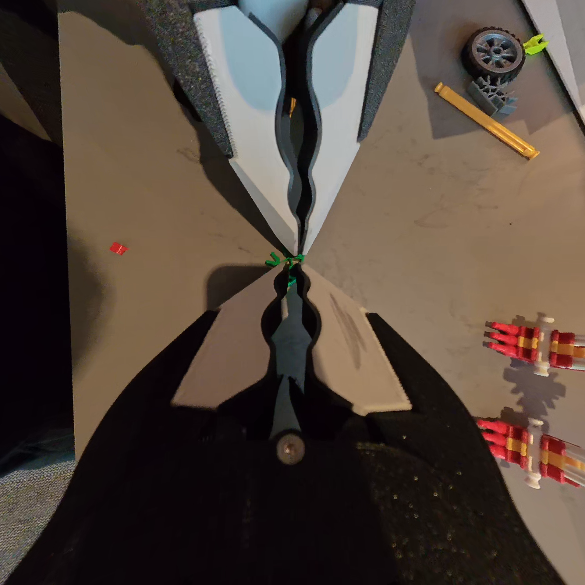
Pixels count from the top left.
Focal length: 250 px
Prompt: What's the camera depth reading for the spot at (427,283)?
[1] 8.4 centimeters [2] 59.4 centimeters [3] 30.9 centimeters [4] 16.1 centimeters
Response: 4

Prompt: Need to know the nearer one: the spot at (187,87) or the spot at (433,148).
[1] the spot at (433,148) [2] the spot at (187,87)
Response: 2

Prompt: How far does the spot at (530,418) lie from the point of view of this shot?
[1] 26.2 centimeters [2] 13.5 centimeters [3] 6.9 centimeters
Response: 2

